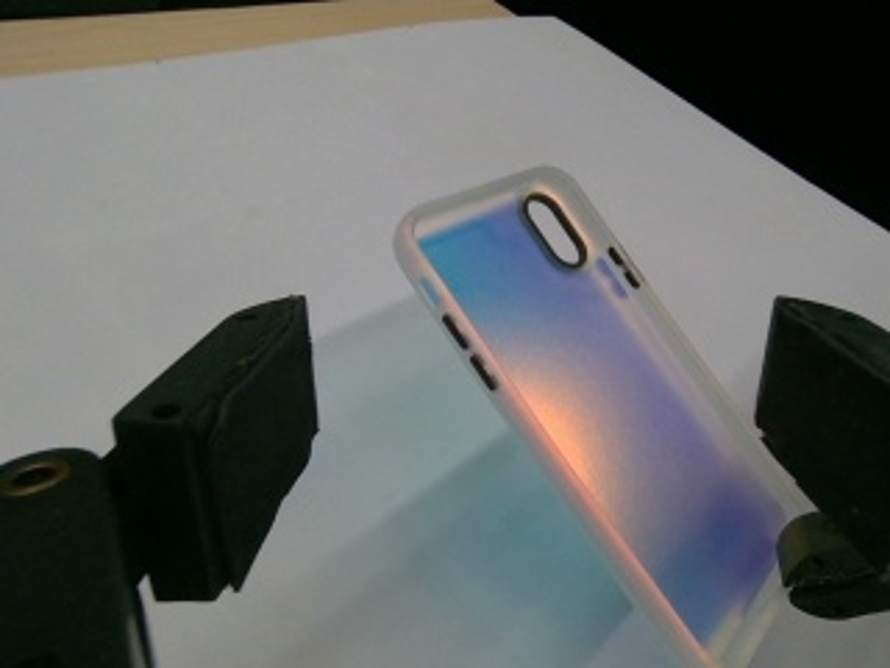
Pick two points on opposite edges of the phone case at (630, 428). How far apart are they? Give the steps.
True size ~ 15.2 cm
Endpoints: (466, 193), (766, 621)
Size in the image = sqrt((766 - 466)**2 + (621 - 193)**2) = 523 px
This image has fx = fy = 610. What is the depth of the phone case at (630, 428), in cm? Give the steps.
Depth = focal length * true size / size in the image = 610 * 15.2 / 523 = 17.7 cm
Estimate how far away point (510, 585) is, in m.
0.21
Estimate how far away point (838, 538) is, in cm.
16.6
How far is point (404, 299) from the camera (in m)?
0.29
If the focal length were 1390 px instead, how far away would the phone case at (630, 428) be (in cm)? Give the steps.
Depth = focal length * true size / size in the image = 1390 * 15.2 / 523 = 40.4 cm
